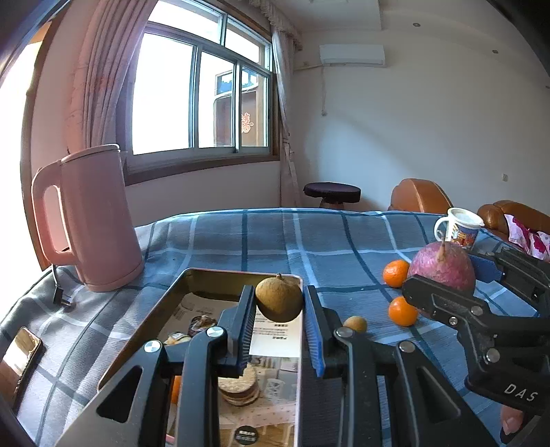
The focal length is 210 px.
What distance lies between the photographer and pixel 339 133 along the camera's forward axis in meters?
2.269

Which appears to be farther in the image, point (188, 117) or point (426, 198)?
point (188, 117)

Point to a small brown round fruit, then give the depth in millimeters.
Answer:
(279, 303), 105 millimeters

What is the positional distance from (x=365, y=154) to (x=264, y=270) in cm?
241.1

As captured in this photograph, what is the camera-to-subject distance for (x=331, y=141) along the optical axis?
234.9 cm

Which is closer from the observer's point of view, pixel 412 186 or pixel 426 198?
pixel 426 198

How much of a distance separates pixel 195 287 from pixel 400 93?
2754 mm

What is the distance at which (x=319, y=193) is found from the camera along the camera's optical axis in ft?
6.793

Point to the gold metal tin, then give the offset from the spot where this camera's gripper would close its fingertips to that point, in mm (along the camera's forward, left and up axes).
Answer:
(193, 285), offset (133, 112, -30)

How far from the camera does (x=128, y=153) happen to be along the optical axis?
854 millimetres

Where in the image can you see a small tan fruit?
(355, 324)

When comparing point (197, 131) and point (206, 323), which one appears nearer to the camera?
point (206, 323)

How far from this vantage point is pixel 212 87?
4.424 feet

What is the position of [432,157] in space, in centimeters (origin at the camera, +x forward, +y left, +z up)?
(185.6, -182.1, 92.8)

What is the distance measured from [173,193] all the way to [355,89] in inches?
90.79

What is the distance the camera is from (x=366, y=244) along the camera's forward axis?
0.402 meters

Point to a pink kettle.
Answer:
[91, 220]

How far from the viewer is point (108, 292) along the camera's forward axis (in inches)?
10.06

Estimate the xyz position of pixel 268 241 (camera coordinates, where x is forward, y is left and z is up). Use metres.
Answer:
(0.392, 0.015, -0.008)

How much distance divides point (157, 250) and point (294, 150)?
2533mm

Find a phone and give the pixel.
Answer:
[20,358]

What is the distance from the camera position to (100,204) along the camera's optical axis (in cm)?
23.6
